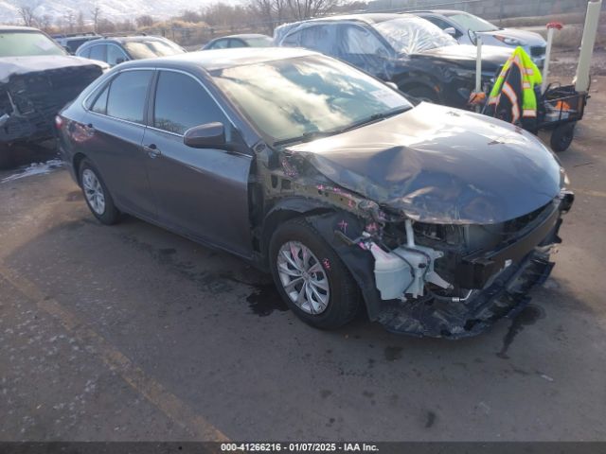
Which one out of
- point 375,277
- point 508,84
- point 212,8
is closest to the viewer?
point 375,277

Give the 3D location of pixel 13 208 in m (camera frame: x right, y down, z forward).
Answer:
(-3.70, -0.24, 6.32)

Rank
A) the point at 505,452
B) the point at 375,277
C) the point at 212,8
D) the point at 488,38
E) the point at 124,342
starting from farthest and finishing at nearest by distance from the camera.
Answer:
the point at 212,8 → the point at 488,38 → the point at 124,342 → the point at 375,277 → the point at 505,452

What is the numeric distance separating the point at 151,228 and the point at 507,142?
3760mm

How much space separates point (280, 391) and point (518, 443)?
129 cm

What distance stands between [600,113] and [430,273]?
783 centimetres

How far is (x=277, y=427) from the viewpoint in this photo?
265cm

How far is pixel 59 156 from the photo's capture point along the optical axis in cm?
884

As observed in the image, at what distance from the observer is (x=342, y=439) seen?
8.36ft

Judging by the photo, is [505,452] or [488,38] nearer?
[505,452]

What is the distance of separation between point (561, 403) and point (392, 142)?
6.04ft

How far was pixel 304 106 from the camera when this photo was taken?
380 cm

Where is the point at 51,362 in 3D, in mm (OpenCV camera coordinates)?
(-1680, 908, 3303)

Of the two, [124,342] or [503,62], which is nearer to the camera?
[124,342]

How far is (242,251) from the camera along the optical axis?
383 centimetres

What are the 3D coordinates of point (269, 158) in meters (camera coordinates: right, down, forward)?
(-0.23, -0.46, 3.34)

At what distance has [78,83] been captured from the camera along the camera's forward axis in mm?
8320

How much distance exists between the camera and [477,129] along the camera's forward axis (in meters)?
3.61

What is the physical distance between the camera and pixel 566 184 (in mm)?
3406

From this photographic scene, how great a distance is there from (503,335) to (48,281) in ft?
12.4

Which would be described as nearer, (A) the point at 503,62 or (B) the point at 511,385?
(B) the point at 511,385

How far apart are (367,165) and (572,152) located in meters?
5.02

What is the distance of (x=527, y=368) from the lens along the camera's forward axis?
291 centimetres
